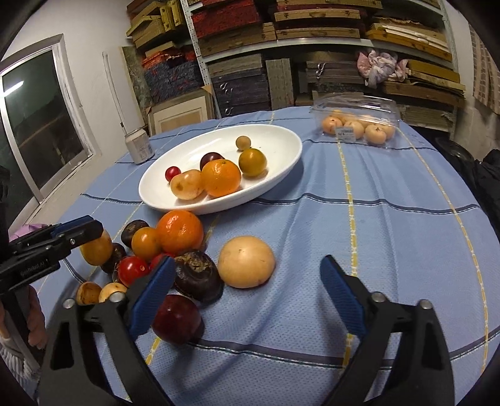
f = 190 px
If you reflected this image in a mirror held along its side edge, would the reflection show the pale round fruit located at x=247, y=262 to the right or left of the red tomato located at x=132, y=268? left
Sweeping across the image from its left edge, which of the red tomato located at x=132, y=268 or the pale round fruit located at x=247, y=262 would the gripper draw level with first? the red tomato
